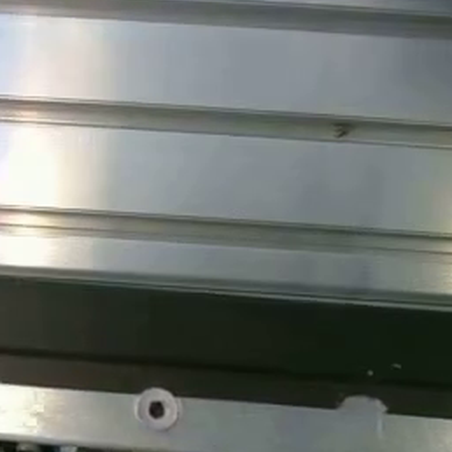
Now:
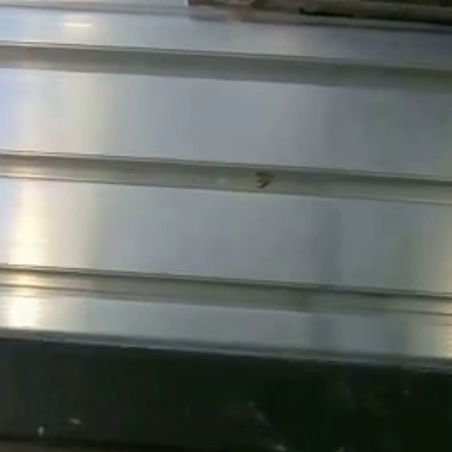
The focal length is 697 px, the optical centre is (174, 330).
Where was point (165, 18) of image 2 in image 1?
out of view
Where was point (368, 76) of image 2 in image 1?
[446, 28]
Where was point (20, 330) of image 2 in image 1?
[115, 273]
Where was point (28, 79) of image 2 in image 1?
[118, 30]
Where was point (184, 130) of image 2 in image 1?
[269, 81]
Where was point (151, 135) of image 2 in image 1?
[237, 86]
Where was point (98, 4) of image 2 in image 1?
out of view
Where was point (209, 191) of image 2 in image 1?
[292, 141]
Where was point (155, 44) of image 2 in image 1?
out of view
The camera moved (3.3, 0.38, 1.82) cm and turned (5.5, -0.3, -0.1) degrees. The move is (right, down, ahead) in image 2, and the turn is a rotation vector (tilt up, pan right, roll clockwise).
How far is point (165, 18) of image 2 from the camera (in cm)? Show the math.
In image 1: out of view, so can't triangulate
Depth ≈ 24.8 cm
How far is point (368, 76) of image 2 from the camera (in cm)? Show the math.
In image 1: (446, 28)
Lens distortion: small
Without the rotation = (446, 28) rotated by (-5.5, 0.3, 0.1) degrees = (441, 104)
Parallax in x = 441 - 368 = 73 px
Pixels from centre = 441 - 174 = 267 px
Depth = (focal length * move right - pixels from centre * move ahead) / parallax = (697 * 3.3 - 267 * 1.82) / 73 = (2300.1 - 485.94) / 73 = 1814.16 / 73 = 24.9 cm
